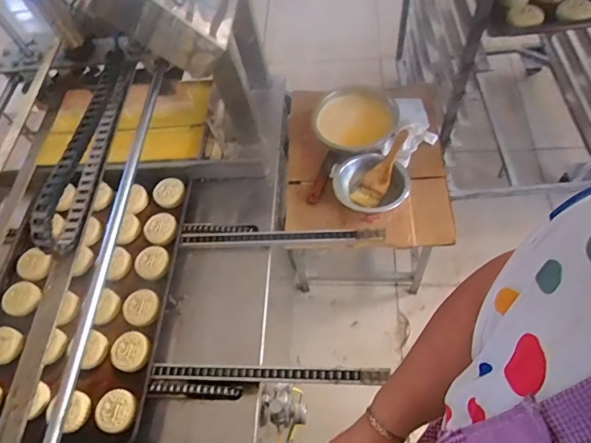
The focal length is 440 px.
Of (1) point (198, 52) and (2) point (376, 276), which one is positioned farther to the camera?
(2) point (376, 276)

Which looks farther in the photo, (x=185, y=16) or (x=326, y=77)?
(x=326, y=77)

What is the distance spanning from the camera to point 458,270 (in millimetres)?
1506

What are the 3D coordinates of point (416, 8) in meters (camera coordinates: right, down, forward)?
(0.472, -0.828, 1.696)

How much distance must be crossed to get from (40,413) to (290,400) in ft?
1.591

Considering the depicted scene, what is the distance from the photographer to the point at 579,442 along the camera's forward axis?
22.2cm

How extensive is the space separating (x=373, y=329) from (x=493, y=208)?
0.603 m

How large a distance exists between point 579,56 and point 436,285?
988 mm

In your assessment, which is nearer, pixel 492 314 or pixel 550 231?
pixel 550 231

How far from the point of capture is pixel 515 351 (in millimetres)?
279

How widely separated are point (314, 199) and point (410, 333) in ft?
2.073

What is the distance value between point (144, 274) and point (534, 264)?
803mm

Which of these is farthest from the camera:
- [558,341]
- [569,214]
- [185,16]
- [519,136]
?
[519,136]

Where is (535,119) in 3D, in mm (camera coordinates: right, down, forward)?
(1011, -429, 1835)

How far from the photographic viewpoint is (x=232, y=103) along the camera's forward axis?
1015 mm

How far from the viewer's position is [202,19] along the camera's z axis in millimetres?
805

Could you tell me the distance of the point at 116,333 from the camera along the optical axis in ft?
2.892

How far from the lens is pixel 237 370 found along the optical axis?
31.87 inches

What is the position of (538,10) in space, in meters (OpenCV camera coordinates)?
(0.517, -0.449, 0.928)

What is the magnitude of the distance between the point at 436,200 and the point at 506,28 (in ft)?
1.363

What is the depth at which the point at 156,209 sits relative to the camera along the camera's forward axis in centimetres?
100.8

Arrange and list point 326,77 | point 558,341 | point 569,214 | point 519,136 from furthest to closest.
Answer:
1. point 326,77
2. point 519,136
3. point 569,214
4. point 558,341

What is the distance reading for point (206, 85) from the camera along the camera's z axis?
1090mm
